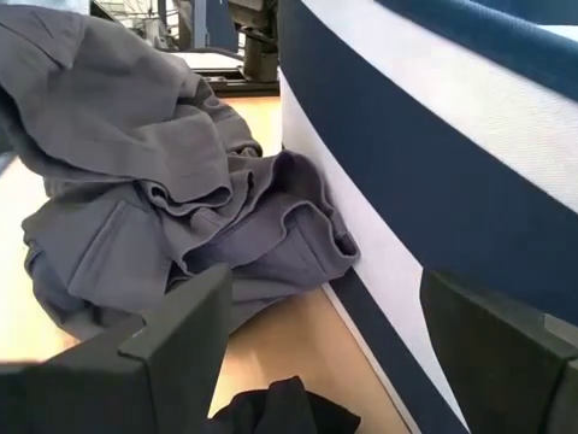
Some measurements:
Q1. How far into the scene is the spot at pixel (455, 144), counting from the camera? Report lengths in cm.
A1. 14.0 cm.

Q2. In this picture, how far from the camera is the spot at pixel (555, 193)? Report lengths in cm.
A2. 11.2 cm.

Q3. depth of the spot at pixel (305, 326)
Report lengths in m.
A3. 0.312 m.

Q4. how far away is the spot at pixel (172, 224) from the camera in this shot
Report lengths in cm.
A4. 24.5 cm.

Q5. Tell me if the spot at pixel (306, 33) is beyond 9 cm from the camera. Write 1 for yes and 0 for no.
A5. 1

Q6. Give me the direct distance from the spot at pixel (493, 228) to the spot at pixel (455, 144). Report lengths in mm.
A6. 33 mm.

